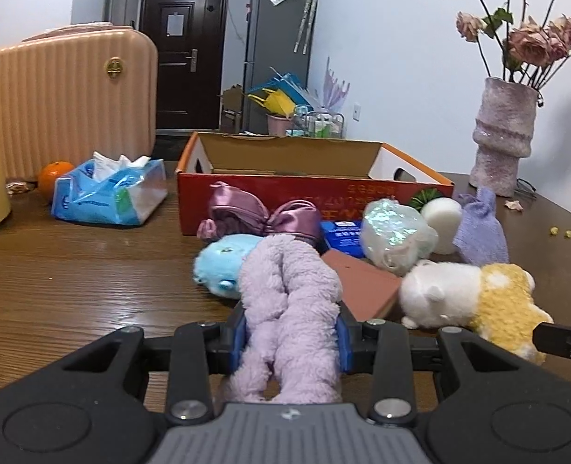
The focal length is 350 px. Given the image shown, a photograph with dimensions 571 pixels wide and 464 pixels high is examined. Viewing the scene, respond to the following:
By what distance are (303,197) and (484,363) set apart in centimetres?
29.8

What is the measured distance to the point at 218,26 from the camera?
3.907m

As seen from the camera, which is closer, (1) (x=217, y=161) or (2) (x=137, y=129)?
(2) (x=137, y=129)

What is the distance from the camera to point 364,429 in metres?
0.054

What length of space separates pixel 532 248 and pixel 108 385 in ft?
1.749

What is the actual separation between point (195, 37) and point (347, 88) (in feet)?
9.730

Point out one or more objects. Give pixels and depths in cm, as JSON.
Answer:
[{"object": "lilac plush", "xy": [289, 308], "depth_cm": 12.7}]

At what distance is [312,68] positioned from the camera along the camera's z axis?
2.715 metres

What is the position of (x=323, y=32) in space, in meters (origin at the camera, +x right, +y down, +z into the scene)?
(0.292, -1.561, 2.408)

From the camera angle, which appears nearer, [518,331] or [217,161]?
[518,331]

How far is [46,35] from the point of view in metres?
0.410

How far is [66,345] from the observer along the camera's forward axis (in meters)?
0.204

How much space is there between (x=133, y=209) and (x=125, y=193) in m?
0.021

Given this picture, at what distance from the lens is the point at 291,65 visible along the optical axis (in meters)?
2.801

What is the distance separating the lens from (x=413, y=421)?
57 millimetres

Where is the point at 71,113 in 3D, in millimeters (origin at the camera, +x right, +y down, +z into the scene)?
(-315, -171, 420)

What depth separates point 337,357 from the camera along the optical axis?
10.8cm

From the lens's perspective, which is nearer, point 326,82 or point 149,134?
point 149,134
